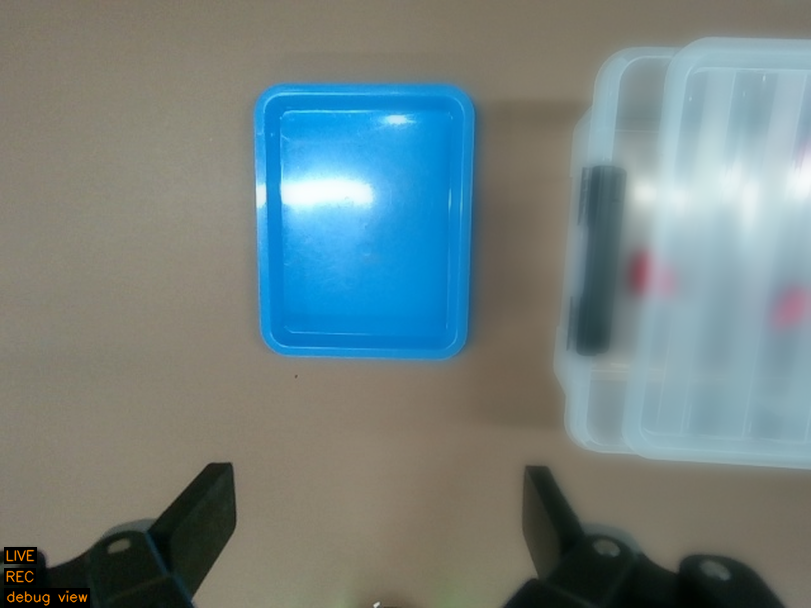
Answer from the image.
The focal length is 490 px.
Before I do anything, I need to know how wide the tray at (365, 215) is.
Measured across, the tray at (365, 215) comes to 267 mm.
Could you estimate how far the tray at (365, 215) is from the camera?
The tray at (365, 215) lies at roughly 628 mm from the camera.
